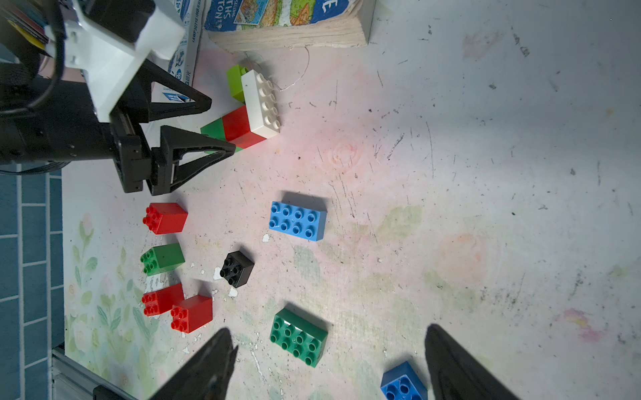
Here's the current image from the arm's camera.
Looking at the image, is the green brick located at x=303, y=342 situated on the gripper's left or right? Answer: To grasp the green brick located at x=303, y=342, the jaws have to slide left.
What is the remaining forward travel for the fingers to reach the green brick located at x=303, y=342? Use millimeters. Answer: The along-axis distance from the fingertips to the green brick located at x=303, y=342 works out to 102 millimeters.
